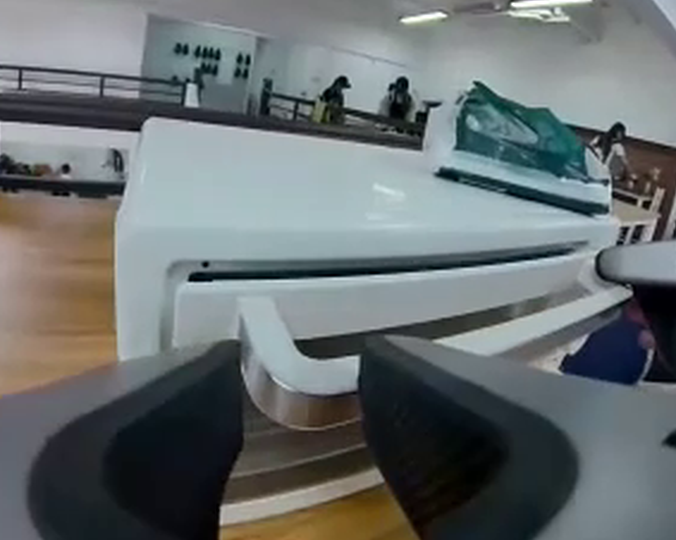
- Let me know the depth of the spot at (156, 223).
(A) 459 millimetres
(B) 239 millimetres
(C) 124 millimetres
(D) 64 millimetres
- C
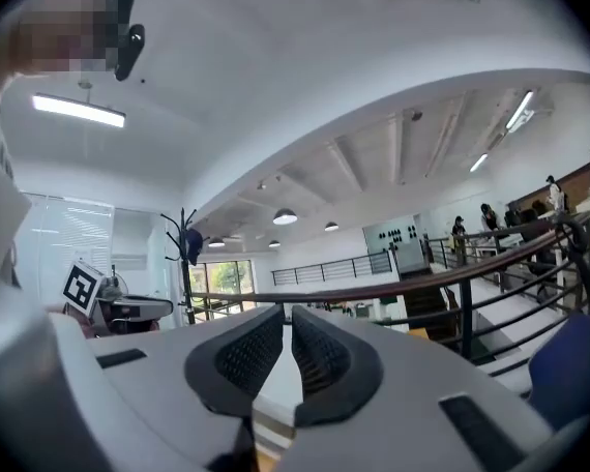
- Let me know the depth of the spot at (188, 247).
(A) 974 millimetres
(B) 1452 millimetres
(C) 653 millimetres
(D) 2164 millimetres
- A
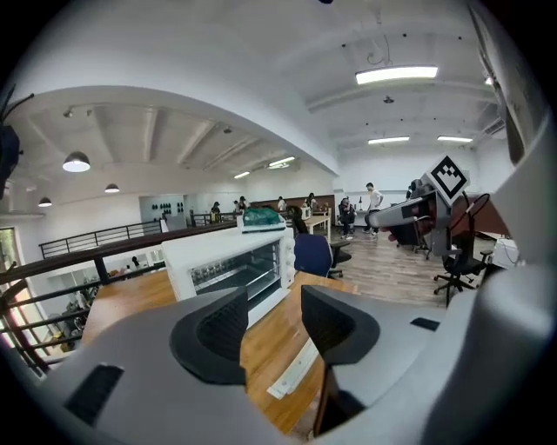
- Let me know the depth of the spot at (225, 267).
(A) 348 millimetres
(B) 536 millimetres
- B
